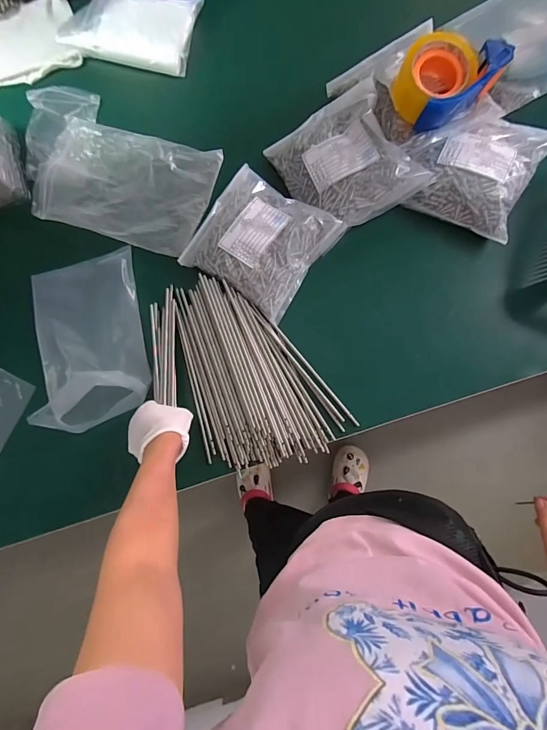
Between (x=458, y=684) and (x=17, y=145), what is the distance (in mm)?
898

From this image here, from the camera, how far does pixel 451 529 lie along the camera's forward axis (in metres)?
0.421

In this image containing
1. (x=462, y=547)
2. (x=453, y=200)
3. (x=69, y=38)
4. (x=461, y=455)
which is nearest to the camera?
(x=462, y=547)

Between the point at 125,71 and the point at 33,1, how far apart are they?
20.4 centimetres

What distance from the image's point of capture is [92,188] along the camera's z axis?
62.5 cm

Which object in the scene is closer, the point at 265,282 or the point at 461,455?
the point at 265,282

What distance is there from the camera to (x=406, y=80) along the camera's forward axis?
19.61 inches

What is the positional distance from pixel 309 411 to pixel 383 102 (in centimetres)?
47.3

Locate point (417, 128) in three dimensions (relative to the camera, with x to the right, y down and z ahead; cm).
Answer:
(21.2, -34.8, 53.3)

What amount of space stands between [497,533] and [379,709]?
5.232 ft

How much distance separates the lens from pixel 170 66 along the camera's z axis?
0.622m

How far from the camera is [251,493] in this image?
1.121 metres

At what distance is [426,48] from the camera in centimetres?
48.3

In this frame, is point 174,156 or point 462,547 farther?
point 174,156

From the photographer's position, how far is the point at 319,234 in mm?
551

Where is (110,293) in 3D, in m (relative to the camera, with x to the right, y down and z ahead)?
(-0.266, -0.117, 0.590)

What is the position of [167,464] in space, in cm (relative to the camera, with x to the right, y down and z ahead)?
(-12.4, 11.6, 42.4)

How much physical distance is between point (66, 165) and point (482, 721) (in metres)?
0.816

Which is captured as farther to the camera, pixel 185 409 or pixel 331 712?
pixel 185 409

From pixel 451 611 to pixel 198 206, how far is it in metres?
0.613

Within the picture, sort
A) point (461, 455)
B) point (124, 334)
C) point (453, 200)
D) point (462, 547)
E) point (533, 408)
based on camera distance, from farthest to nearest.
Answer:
1. point (461, 455)
2. point (533, 408)
3. point (124, 334)
4. point (453, 200)
5. point (462, 547)

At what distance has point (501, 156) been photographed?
1.669ft

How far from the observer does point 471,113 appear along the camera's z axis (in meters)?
0.535
